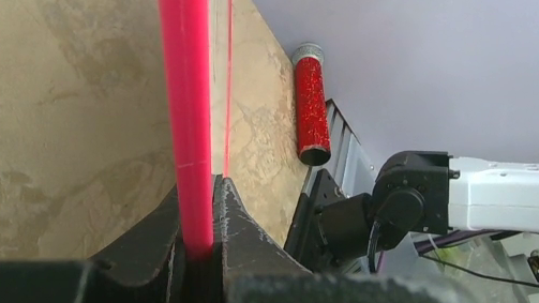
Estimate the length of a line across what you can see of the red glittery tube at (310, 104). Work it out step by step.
Actual size ≈ 4.0 cm
Endpoints: (296, 105), (325, 103)
Size in the image = √((325 − 296)² + (105 − 103)²) = 29 px
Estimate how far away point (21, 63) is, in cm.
26.1
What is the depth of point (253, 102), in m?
0.50
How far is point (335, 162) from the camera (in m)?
0.61
